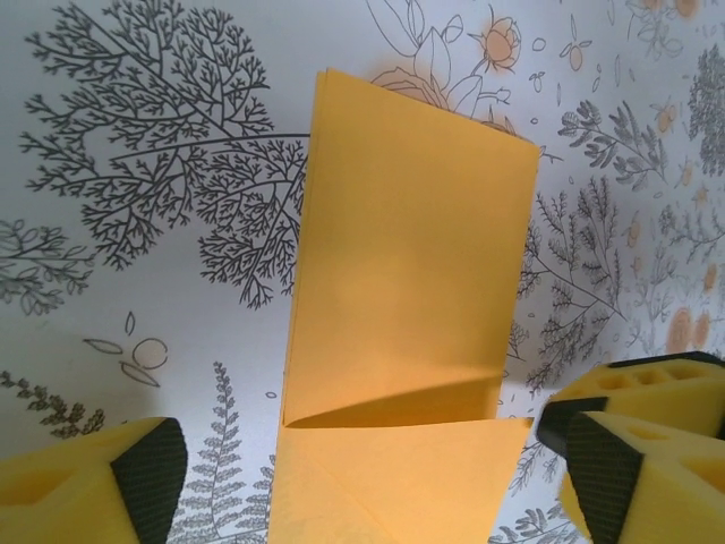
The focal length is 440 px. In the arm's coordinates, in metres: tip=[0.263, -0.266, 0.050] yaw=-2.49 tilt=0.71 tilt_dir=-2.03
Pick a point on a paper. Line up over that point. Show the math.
Paper: at (408, 260)
Going straight down, the gripper lands at: (294, 381)
Gap right in the picture ≈ 0.042 m
Gap up in the picture ≈ 0.030 m
Picture right, in the arm's axes = (cos(yaw), sin(yaw)) = (cos(-2.49), sin(-2.49)) = (-0.795, -0.606)
Picture up, in the arm's axes = (-sin(yaw), cos(yaw)) = (0.606, -0.795)
Move = gap right · picture right + gap up · picture up = 0.042 · (-0.795, -0.606) + 0.030 · (0.606, -0.795) = (-0.015, -0.049) m
New position = tip + move = (0.263, -0.266) + (-0.015, -0.049) = (0.248, -0.315) m
Length of the move = √((-0.015)² + (-0.049)²) = 0.051 m
Lined up before moving (within 0.02 m)? 0.051 ≥ 0.02, so no
